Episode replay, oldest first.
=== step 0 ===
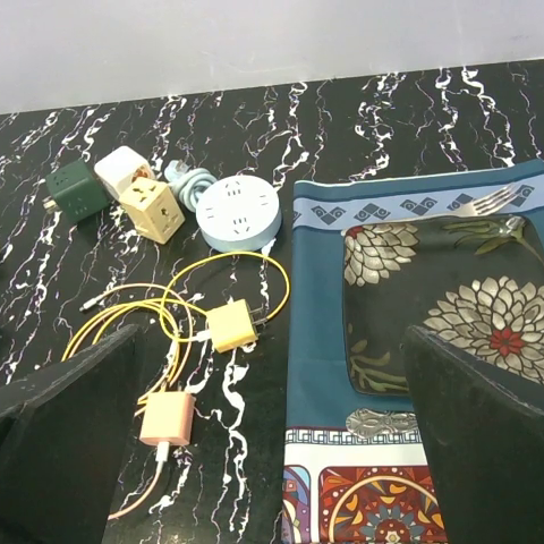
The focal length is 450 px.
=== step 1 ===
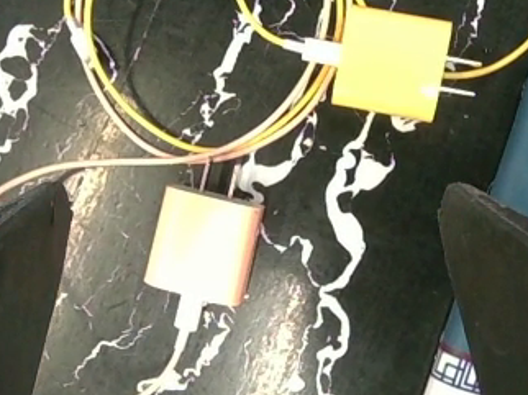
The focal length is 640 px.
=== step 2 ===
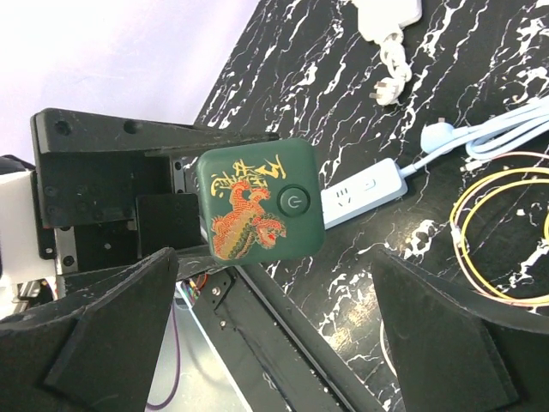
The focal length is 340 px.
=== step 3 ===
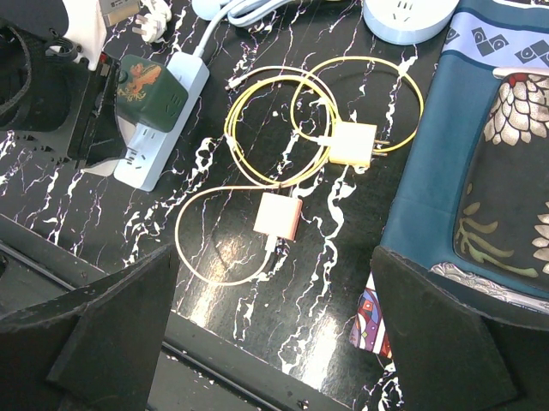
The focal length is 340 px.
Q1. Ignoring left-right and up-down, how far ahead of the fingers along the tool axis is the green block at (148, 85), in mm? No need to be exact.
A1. ~231 mm

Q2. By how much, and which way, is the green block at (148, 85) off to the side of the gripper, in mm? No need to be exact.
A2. Left 128 mm

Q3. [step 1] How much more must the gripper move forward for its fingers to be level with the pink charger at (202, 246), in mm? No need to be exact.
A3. ~47 mm

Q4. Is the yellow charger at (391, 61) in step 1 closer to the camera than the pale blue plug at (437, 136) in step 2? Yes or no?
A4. Yes

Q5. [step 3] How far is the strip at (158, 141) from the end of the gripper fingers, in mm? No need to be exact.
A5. ~295 mm

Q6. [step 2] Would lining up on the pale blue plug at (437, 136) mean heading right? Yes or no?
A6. Yes

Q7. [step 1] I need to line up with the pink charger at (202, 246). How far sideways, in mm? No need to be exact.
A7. Left 22 mm

